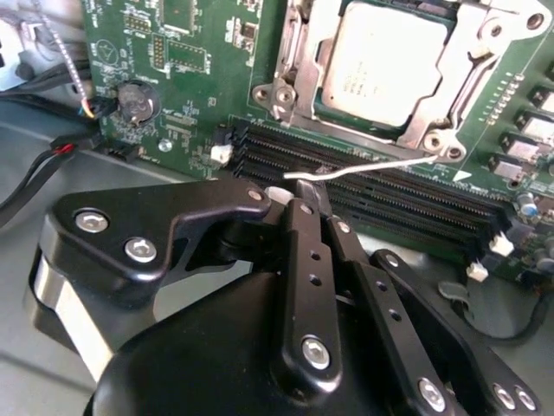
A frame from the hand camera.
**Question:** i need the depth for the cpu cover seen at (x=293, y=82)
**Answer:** 0.153 m

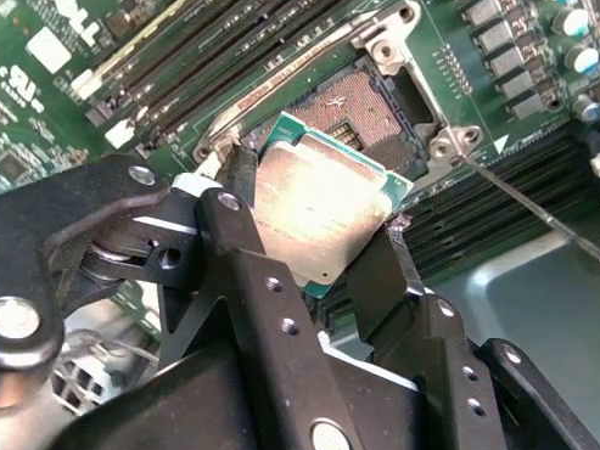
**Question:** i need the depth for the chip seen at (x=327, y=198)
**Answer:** 0.142 m

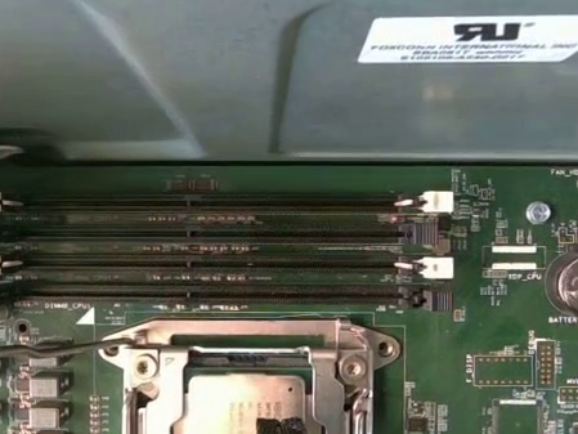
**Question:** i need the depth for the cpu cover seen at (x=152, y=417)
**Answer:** 0.164 m

